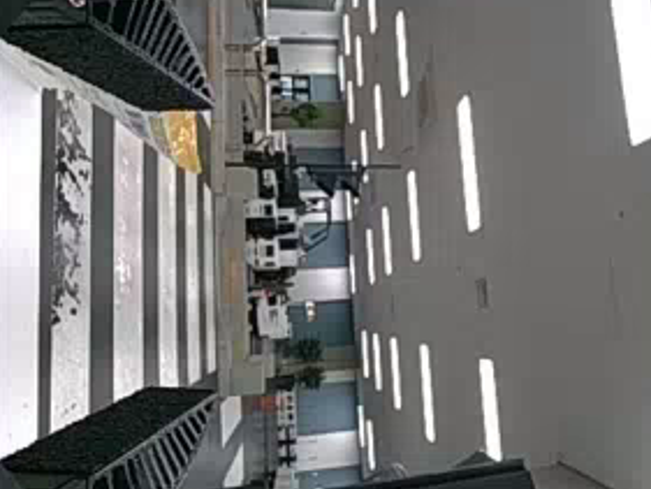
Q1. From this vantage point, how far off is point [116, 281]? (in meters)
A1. Approx. 3.31 meters.

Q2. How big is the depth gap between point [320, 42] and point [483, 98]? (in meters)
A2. Approx. 7.79 meters.

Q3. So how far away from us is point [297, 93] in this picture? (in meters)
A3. Approx. 12.37 meters.

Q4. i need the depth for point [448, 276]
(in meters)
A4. Approx. 5.43 meters.

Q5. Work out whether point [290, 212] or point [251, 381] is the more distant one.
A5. Point [290, 212].

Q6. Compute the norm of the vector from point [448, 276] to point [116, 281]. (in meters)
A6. Approx. 3.38 meters.

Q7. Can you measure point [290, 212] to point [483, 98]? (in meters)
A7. Approx. 6.61 meters.

